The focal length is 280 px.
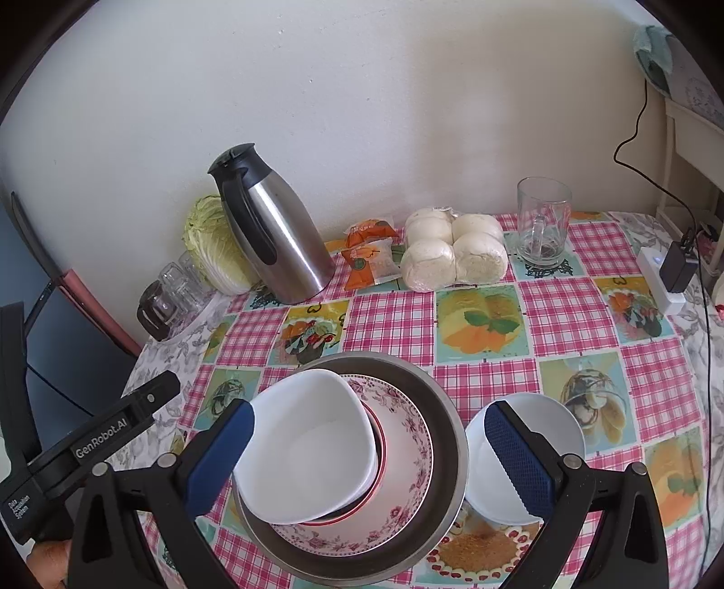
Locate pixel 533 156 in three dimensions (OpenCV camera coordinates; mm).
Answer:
(312, -306, 385)

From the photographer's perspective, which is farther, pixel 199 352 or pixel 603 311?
pixel 199 352

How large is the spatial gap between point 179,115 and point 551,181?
0.71 metres

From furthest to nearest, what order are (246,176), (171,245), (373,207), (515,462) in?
(171,245)
(373,207)
(246,176)
(515,462)

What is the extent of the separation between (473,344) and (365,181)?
1.220ft

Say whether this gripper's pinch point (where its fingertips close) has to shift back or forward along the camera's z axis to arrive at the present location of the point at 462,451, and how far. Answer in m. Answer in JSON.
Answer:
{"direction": "forward", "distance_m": 0.066}

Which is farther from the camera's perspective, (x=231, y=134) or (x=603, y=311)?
(x=231, y=134)

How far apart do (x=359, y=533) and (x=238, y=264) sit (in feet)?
1.55

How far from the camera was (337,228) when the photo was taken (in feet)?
1.93

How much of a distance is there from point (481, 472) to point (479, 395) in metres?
0.09

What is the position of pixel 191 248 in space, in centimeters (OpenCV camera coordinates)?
(-31.6, -12.9, 41.6)

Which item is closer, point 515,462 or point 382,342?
point 515,462

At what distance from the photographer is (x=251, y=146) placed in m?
0.32

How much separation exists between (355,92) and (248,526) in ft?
2.00

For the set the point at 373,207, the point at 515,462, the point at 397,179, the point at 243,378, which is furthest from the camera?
the point at 373,207

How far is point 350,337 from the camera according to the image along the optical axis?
1.273ft

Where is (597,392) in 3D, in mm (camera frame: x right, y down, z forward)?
(256, 81, 223)

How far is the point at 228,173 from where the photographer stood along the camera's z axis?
313 mm

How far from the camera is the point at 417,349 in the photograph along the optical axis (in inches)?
13.49

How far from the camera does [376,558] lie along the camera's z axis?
0.516ft

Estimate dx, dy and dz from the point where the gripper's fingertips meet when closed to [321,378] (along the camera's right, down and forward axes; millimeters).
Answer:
(-36, 8, 77)

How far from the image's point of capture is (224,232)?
431 mm

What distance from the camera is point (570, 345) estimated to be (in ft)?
0.88

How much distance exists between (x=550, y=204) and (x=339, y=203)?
0.40 meters

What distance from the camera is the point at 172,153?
439mm

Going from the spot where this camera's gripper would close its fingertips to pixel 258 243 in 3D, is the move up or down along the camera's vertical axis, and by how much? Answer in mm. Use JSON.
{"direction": "up", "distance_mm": 136}

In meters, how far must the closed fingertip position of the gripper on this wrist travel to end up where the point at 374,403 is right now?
0.15
